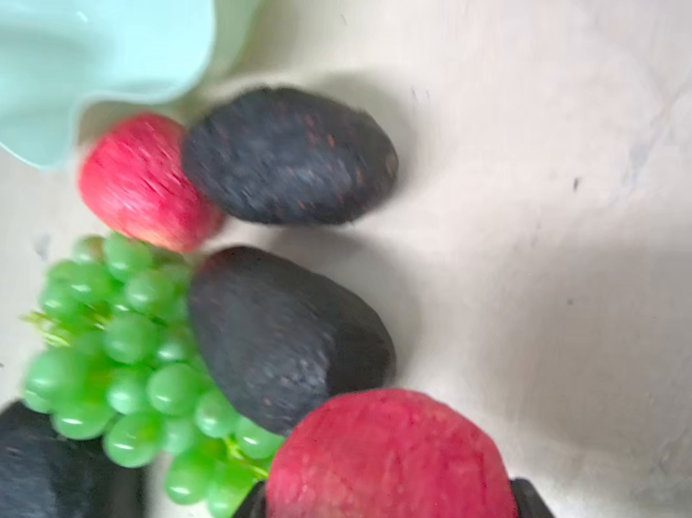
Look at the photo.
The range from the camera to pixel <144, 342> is 0.187 m.
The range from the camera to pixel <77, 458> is 0.210 m.
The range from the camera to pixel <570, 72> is 0.159 m.
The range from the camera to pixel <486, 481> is 0.077 m.
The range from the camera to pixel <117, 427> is 0.175 m.
